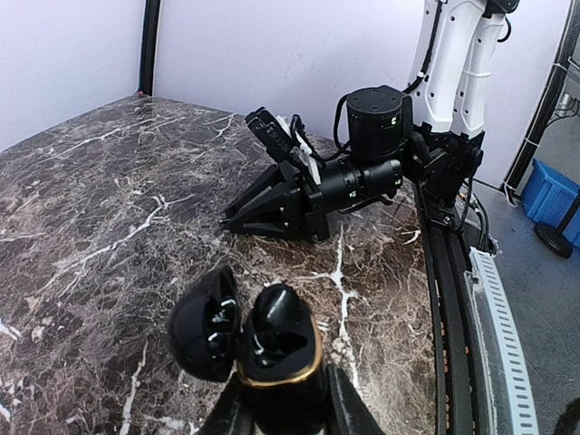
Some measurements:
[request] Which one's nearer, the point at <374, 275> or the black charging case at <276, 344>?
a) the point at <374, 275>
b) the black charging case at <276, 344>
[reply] b
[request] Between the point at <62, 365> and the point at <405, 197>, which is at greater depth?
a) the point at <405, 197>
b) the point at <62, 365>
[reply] a
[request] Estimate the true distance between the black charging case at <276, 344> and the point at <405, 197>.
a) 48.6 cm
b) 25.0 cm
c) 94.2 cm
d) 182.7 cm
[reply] a
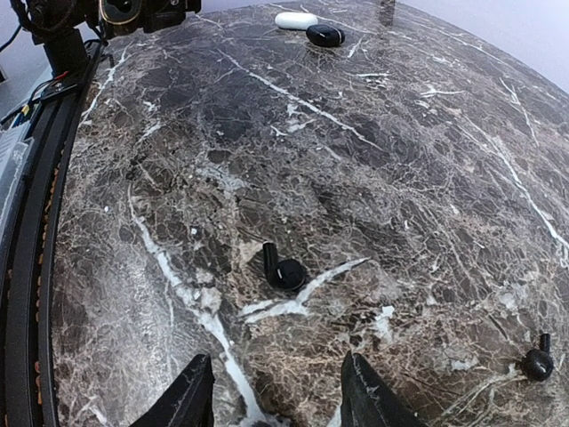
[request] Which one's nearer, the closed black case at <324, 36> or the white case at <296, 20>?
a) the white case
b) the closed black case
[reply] b
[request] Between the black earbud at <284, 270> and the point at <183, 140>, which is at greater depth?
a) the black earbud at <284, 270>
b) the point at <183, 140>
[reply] b
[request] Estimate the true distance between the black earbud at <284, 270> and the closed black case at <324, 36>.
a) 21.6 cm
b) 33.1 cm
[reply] b
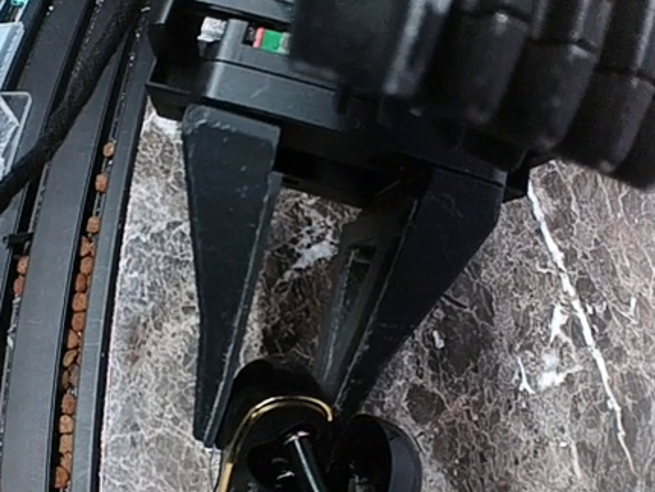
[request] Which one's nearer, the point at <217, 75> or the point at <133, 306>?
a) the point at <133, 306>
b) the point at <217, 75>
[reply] b
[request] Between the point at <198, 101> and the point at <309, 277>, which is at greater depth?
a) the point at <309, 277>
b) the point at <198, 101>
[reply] a
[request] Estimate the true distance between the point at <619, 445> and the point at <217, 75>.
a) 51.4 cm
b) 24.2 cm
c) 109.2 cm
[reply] b
